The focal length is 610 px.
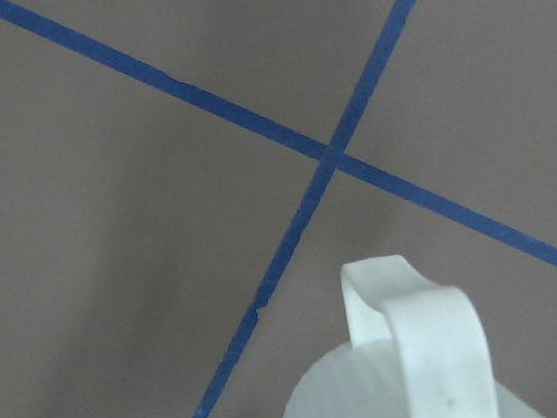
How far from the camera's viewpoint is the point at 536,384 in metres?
0.383

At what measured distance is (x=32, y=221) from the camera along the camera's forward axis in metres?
0.347

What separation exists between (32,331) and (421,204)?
0.246 meters

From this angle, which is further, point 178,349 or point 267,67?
point 178,349

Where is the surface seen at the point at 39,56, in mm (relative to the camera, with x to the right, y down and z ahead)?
(-127, -81, 321)

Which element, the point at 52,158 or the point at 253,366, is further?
the point at 253,366

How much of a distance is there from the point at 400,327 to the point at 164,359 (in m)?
0.270

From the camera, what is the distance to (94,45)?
320 mm

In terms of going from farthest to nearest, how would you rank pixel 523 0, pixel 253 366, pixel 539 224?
pixel 253 366 → pixel 539 224 → pixel 523 0

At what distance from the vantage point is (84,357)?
14.67 inches

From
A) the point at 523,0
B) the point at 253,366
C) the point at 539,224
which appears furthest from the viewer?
the point at 253,366

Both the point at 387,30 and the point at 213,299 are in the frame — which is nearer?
the point at 387,30

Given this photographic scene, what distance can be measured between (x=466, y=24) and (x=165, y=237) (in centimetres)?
19.9

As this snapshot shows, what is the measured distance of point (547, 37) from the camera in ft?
1.061

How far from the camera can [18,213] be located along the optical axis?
345mm

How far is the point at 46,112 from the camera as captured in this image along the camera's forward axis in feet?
1.081

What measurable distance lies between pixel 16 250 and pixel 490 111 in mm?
280

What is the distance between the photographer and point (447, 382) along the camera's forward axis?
128mm

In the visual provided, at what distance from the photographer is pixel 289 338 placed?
14.63 inches

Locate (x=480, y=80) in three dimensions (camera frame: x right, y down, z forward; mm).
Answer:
(107, -68, 329)

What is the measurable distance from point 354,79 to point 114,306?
0.633 ft

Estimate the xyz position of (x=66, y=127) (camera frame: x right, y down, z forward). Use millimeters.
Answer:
(-117, -45, 332)

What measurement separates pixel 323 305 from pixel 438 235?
7.8 cm
